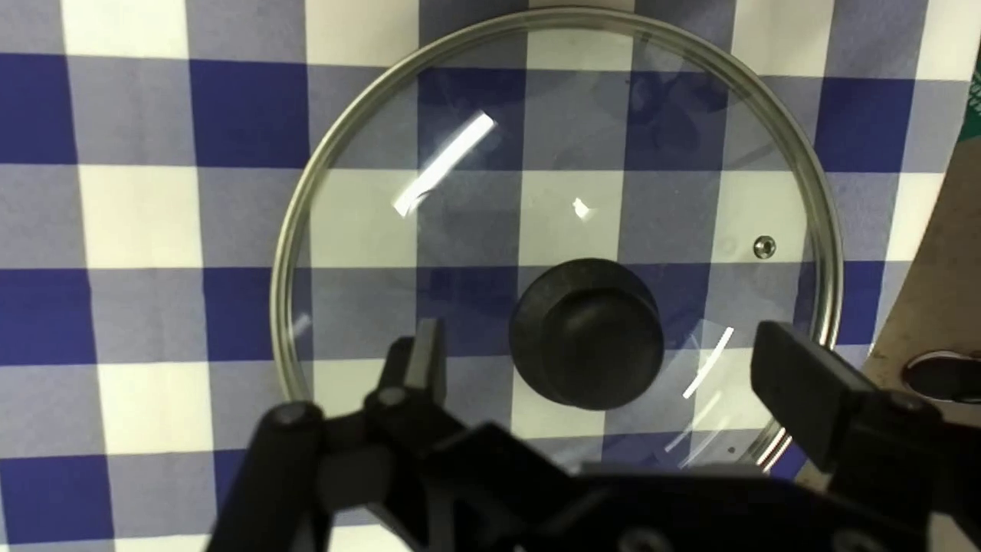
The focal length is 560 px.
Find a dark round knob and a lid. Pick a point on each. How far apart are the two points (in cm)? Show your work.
Dark round knob: pixel (587, 338), depth ≈ 20.0 cm
Lid: pixel (567, 139), depth ≈ 24.1 cm
Difference across the image ≈ 8.1 cm
Depth difference = 24.1 - 20.0 = 4.1 cm
Straight-line distance = sqrt(difference across the image^2 + depth difference^2) = sqrt(8.1^2 + 4.1^2) = 9.1 cm
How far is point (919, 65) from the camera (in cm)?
24.9
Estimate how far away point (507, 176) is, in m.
0.241
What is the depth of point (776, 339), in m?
0.149
